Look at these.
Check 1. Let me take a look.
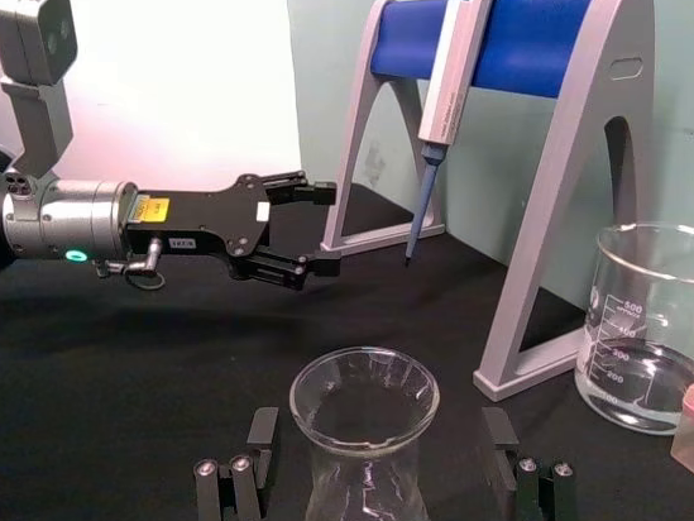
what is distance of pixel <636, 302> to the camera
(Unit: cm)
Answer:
29.3 centimetres
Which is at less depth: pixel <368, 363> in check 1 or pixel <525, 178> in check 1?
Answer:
Pixel <368, 363> in check 1
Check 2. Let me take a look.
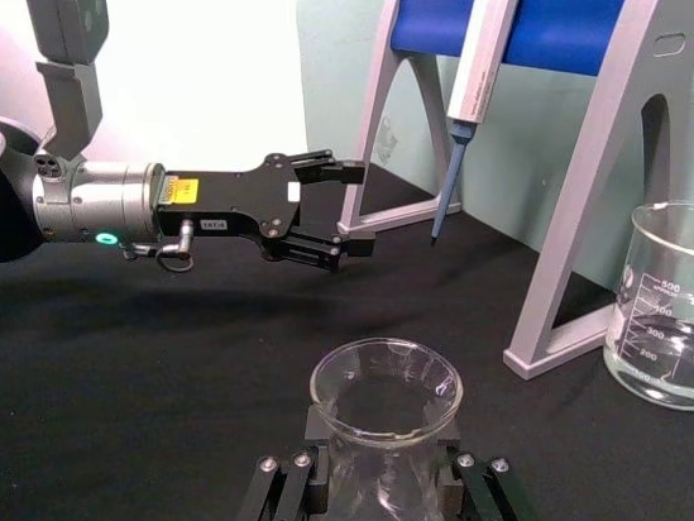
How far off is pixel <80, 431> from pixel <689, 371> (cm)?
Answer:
40.1 centimetres
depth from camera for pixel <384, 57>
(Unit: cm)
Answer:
51.0 centimetres
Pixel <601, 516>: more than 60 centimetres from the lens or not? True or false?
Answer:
False
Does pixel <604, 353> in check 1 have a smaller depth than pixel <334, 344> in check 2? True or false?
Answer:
True
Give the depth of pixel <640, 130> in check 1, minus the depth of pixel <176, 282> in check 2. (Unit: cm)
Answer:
-18.6 centimetres
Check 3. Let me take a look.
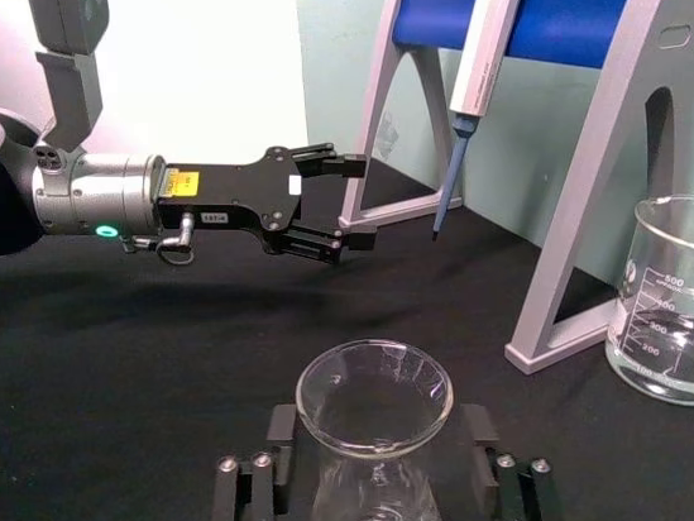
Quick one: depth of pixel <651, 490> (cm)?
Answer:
27.3 centimetres
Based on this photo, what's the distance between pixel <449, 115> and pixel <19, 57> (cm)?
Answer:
75.1 centimetres
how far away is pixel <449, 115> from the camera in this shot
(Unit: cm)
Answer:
62.2 centimetres
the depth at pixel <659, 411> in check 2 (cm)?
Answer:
32.7 centimetres
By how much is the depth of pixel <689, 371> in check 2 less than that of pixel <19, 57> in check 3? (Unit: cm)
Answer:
55.0 centimetres
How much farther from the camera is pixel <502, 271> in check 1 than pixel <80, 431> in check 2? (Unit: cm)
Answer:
21.1 centimetres
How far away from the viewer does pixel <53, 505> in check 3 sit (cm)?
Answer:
27.9 centimetres
